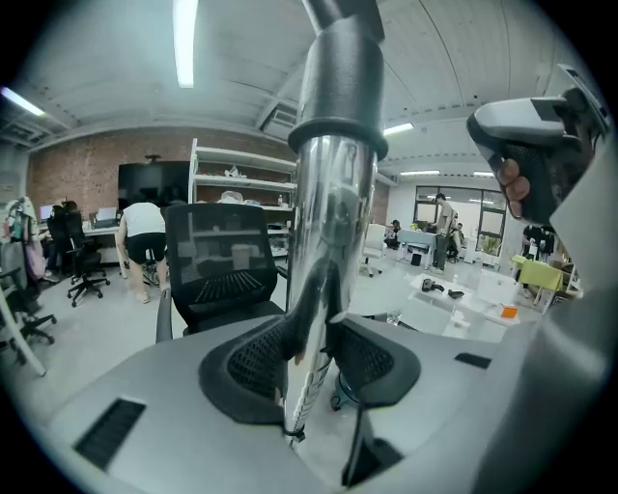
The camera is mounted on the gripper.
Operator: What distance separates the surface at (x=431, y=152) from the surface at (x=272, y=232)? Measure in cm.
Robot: 469.6cm
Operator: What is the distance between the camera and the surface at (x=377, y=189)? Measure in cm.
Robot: 548.9cm
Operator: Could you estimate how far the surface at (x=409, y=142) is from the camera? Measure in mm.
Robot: 2812mm
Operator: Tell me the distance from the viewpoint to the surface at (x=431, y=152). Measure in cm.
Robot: 297.1cm
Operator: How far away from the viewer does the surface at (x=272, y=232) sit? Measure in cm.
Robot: 272.4cm
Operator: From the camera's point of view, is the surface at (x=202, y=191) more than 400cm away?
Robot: no
